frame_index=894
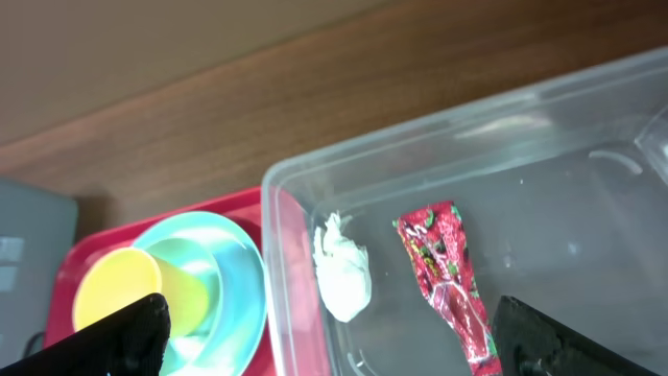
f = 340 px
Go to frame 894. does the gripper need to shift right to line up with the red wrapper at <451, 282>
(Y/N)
Y
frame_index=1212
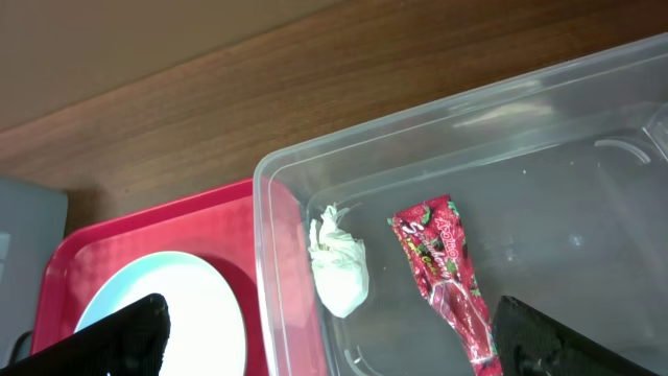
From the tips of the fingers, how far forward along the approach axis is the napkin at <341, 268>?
Approx. 0.142 m
